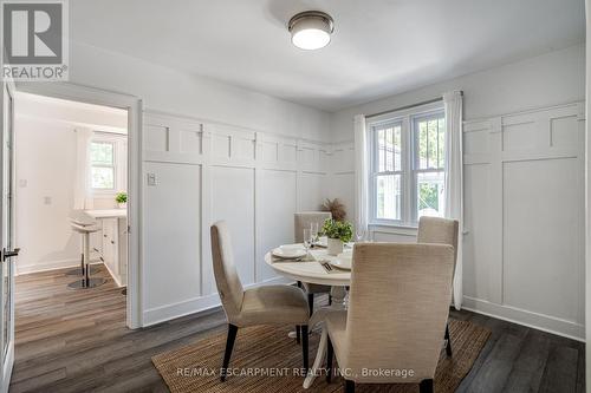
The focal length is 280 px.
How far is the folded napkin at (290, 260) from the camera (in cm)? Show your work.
Edges: (270, 258), (314, 258)
Actual size ≈ 32.7 cm
Size in pixels = 314 - 270 = 44 px
Distance from the camera = focal length * actual size / size in pixels = 280 * 32.7 / 44 = 208.1 cm
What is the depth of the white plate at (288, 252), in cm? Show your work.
Edges: (271, 251), (306, 251)
Actual size ≈ 27.8 cm
Size in pixels = 306 - 271 = 35 px
Distance from the camera = focal length * actual size / size in pixels = 280 * 27.8 / 35 = 222.4 cm
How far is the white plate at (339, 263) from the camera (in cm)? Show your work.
Edges: (330, 262), (352, 264)
Actual size ≈ 14.8 cm
Size in pixels = sqrt((352 - 330)^2 + (264 - 262)^2) = 22 px
Distance from the camera = focal length * actual size / size in pixels = 280 * 14.8 / 22 = 188.4 cm
